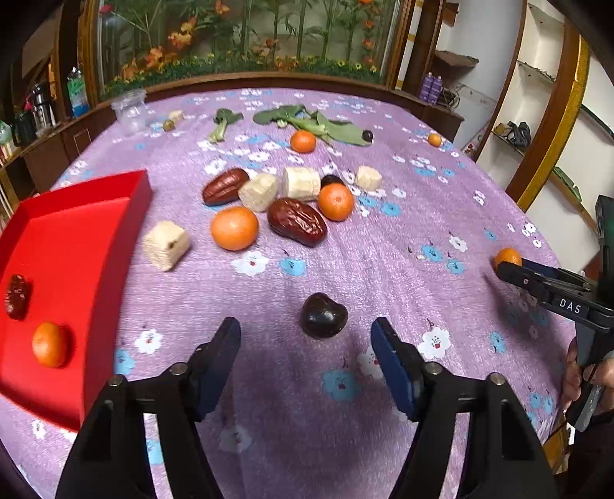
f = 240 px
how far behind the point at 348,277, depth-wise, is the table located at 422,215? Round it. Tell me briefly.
Roughly 7 cm farther from the camera.
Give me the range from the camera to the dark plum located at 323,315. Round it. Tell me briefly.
It's about 13 cm away.
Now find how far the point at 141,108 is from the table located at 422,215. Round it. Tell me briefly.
Just about 52 cm.
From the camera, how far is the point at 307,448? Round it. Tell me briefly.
Its depth is about 10 cm.
